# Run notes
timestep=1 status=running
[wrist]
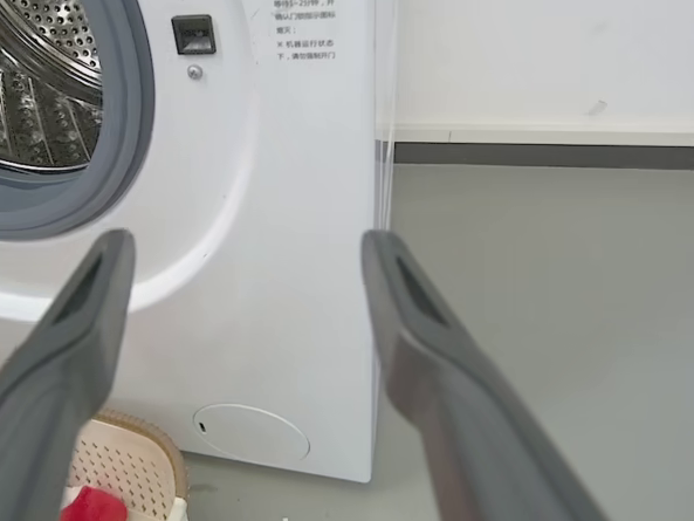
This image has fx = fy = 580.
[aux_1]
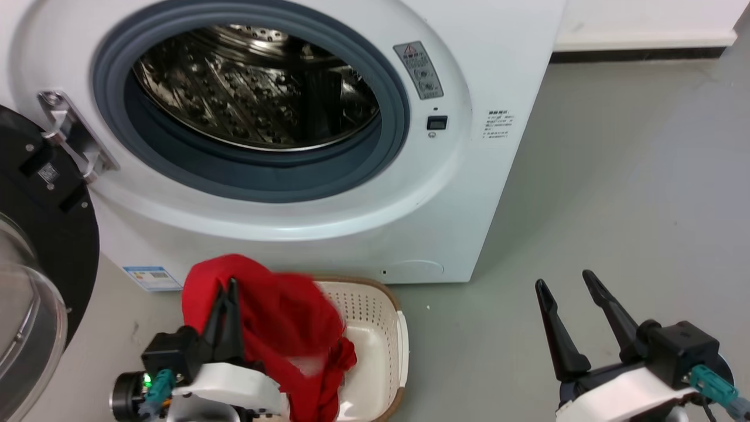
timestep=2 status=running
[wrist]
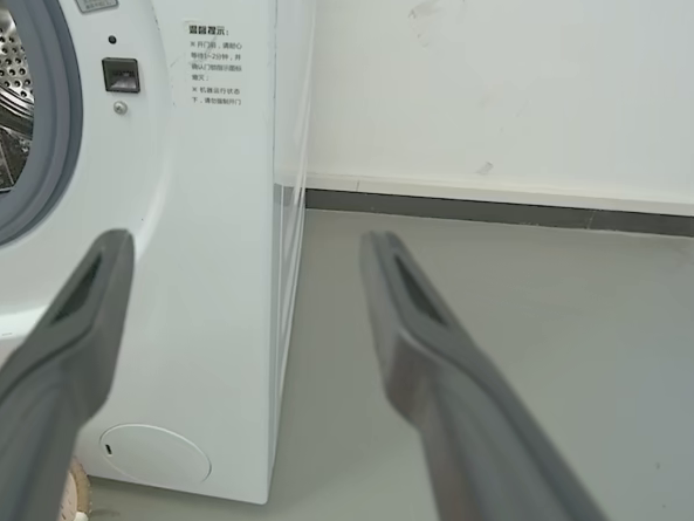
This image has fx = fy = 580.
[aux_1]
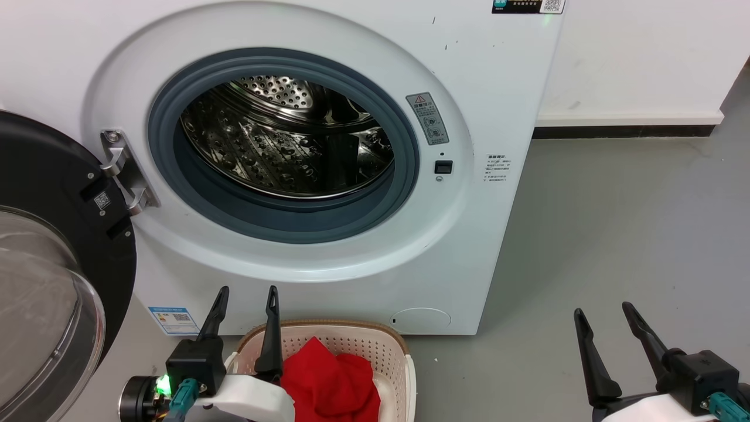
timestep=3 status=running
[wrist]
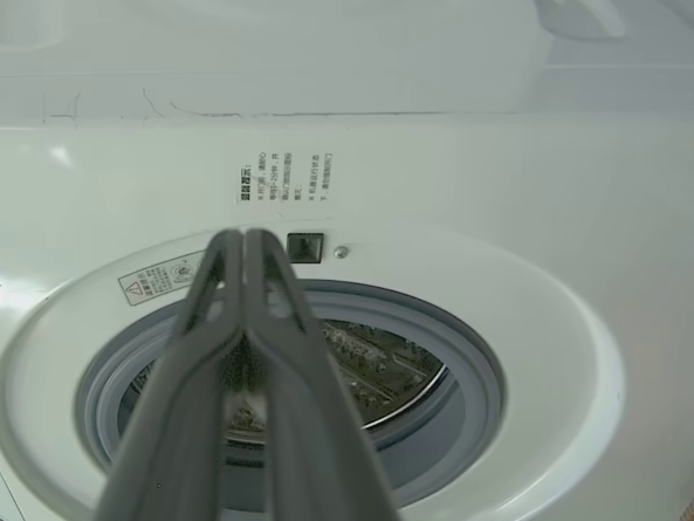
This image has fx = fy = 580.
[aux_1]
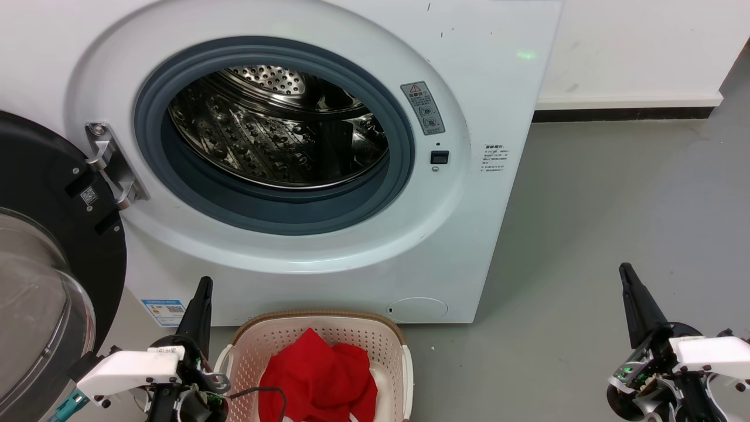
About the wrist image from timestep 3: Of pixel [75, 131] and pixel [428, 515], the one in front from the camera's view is pixel [75, 131].
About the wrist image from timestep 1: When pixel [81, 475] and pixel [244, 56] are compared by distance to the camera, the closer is pixel [244, 56].
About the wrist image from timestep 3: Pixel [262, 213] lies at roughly 305 mm from the camera.
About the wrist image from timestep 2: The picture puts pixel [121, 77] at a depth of 336 mm.
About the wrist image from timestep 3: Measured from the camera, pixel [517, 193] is 324 mm away.
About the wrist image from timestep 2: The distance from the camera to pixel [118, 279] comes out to 92 mm.
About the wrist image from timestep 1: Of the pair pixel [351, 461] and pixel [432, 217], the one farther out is pixel [432, 217].
